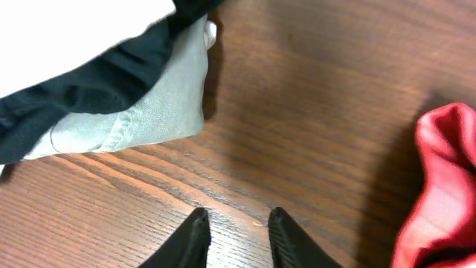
The gap from the gripper tips to the white garment at <58, 32> is around 4.0 inches.
In tool coordinates, the vertical delta from the gripper's pointing axis to the black fabric at <103, 86> is 1.7 inches up.
The fingertips would draw even with the black fabric at <103, 86> after a forward move of 1.5 inches.
The left/right displacement of the black fabric at <103, 86> relative to the tool tip is 2.5 inches to the left.
